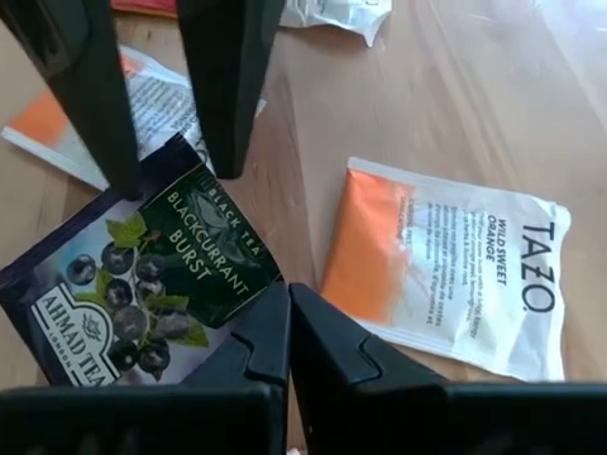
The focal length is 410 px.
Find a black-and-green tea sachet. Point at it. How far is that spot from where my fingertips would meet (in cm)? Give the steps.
Where the fingertips would meet: pixel (292, 298), depth ≈ 10.9 cm
Black-and-green tea sachet: pixel (124, 296), depth ≈ 11.4 cm
Ahead = object depth − fingertip depth = 11.4 − 10.9 = 0.5 cm
Right of the fingertips ≈ -4.7 cm
Down from the fingertips ≈ 0.0 cm
Total distance = √(ahead² + right² + down²) = √(0.5² + (-4.7)² + 0.0²) = 4.7 cm
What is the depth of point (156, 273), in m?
0.114
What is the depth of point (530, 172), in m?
0.160
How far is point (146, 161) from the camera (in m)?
0.121
